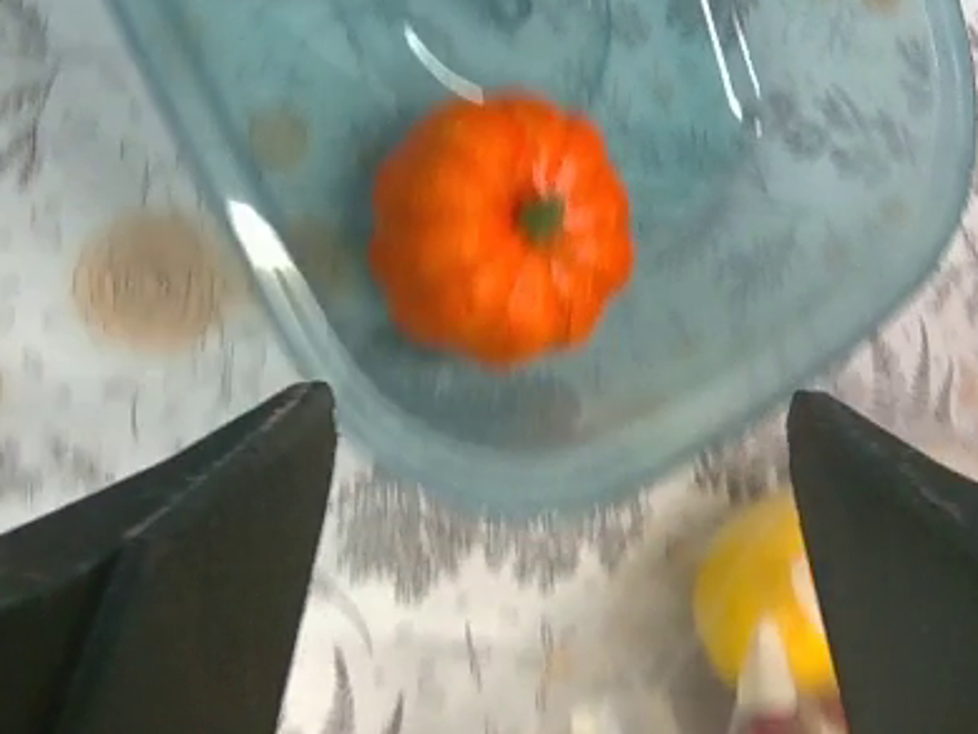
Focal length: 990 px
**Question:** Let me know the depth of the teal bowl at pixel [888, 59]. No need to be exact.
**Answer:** 43 centimetres

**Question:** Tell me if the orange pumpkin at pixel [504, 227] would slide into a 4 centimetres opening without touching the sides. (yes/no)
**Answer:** No

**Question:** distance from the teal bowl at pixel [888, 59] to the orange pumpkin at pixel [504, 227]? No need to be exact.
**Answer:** 24 centimetres

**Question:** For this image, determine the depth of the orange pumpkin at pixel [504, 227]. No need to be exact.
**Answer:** 27 centimetres

